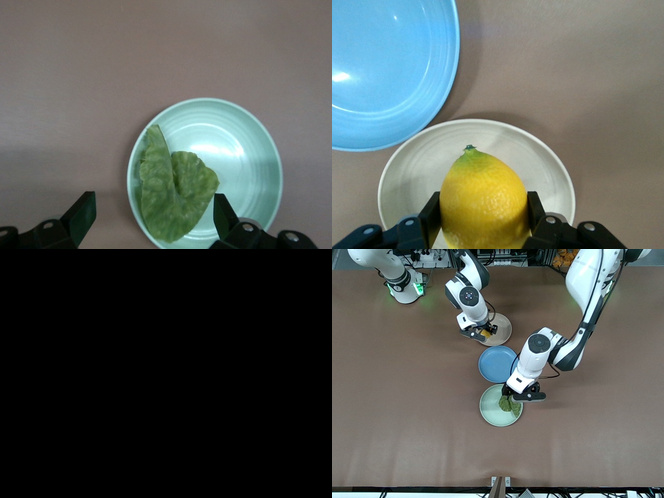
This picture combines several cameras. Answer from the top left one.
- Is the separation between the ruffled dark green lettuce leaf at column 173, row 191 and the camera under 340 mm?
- Yes.
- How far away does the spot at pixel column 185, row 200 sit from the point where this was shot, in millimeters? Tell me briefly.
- That's 227 mm.
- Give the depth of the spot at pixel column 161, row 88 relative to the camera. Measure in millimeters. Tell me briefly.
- 255 mm.
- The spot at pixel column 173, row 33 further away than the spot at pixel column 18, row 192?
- Yes.
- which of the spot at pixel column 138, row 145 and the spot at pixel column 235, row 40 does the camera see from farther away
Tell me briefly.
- It would be the spot at pixel column 235, row 40.
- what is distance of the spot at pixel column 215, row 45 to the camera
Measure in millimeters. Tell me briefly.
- Estimated at 274 mm.
